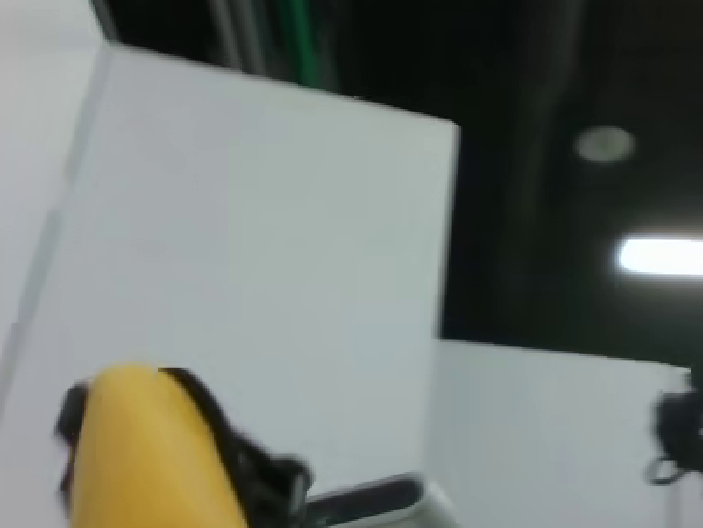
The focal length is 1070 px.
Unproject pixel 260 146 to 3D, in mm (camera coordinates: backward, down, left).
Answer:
(-1099, -121, 94)

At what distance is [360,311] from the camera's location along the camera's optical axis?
3.327ft

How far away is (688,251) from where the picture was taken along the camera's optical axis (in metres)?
3.702

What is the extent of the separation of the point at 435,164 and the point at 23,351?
0.475 m

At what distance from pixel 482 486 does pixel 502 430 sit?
0.092 m

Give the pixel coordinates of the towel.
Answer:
(144, 523)

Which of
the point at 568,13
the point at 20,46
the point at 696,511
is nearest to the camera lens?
the point at 20,46

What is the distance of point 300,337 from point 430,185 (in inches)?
9.48

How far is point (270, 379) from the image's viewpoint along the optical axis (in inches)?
37.53

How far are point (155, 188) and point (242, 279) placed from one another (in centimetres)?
12.9

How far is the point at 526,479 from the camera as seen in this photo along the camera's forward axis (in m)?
1.489

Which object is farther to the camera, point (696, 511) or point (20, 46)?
point (696, 511)

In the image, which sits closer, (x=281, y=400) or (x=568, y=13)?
(x=281, y=400)

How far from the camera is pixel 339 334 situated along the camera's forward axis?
3.264ft

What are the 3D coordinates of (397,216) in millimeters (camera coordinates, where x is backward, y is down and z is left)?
(-1088, -48, -46)

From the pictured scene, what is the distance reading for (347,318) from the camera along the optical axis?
3.302 ft

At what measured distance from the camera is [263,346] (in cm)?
97.0

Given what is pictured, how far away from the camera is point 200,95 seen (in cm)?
112.0
